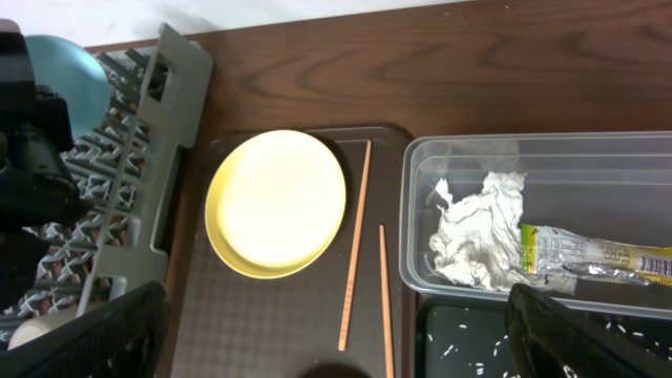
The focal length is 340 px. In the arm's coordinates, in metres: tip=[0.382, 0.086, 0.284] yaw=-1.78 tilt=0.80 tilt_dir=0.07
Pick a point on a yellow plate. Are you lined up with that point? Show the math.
Yellow plate: at (276, 192)
Going straight down, the gripper lands at: (410, 308)
Error right in the image ≈ -0.158 m
Error up in the image ≈ 0.139 m
Image right, in the arm's axes = (cos(yaw), sin(yaw)) = (cos(-1.78), sin(-1.78)) = (-0.208, -0.978)
Image up, in the arm's axes = (-sin(yaw), cos(yaw)) = (0.978, -0.208)
Move = error right × image right + error up × image up = -0.158 × (-0.208, -0.978) + 0.139 × (0.978, -0.208) = (0.169, 0.126) m
Target = tip + move = (0.382, 0.086) + (0.169, 0.126) = (0.551, 0.212) m
Distance to move = √(0.169² + 0.126²) = 0.211 m
Lined up (within 0.02 m)? 0.211 ≥ 0.02, so no
